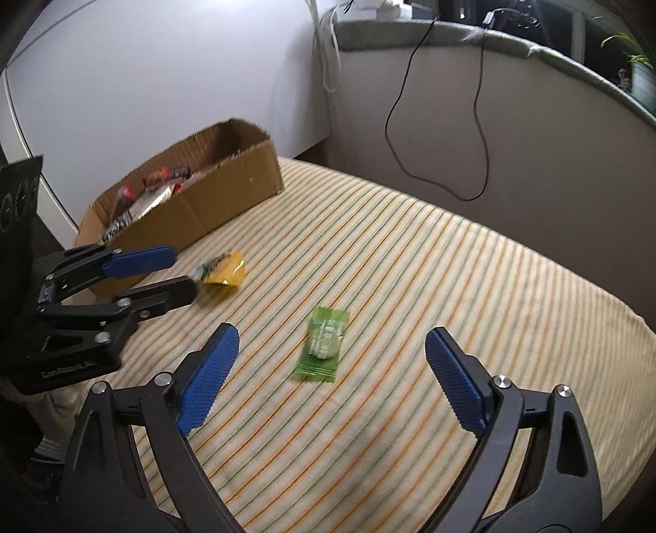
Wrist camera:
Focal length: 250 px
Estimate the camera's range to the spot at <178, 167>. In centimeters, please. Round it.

approx. 31 cm

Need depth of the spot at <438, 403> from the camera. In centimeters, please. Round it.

approx. 12 cm

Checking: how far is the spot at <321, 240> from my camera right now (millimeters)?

approx. 213 mm

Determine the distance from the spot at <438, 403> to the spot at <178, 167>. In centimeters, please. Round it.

approx. 40 cm

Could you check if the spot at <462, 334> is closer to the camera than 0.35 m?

yes

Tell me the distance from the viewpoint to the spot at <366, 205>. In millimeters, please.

approx. 233 mm

